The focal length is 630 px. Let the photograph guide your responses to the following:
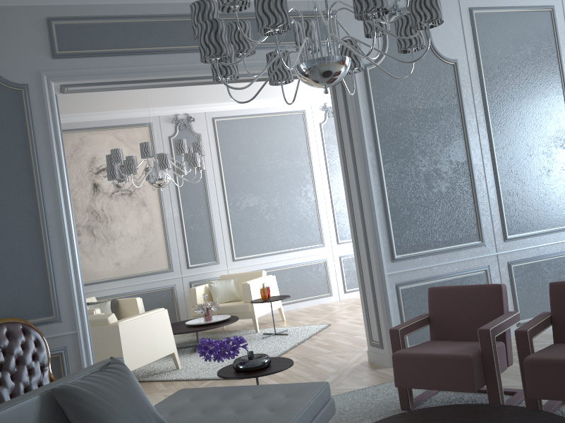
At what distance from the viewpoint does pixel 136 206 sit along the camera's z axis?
750cm

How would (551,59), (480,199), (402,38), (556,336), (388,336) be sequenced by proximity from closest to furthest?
(402,38) → (556,336) → (388,336) → (480,199) → (551,59)

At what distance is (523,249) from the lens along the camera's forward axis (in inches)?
194

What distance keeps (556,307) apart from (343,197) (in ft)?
17.4

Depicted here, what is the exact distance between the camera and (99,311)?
6.20 meters

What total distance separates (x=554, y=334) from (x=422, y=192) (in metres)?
1.66

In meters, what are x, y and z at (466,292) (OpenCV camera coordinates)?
(1.05, 0.46, 3.59)

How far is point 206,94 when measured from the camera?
729 cm

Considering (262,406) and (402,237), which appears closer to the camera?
(262,406)

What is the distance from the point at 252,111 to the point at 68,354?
4.98 meters

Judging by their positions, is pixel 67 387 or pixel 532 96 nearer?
pixel 67 387

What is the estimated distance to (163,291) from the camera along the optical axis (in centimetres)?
754

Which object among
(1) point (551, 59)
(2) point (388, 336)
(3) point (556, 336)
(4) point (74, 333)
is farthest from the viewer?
(1) point (551, 59)

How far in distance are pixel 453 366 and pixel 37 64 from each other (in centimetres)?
294

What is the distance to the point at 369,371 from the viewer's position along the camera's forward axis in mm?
4461

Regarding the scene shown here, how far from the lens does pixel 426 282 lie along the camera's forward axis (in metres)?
4.62

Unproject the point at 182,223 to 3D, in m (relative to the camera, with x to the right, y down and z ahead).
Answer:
(-1.23, 0.14, 7.67)

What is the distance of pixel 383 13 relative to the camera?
2.18m

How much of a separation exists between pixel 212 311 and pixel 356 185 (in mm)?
2952

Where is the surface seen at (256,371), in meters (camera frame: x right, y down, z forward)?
(-0.14, 0.83, 3.23)

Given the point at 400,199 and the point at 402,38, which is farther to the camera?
the point at 400,199

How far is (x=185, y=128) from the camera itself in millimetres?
7778

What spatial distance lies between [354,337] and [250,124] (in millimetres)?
3434
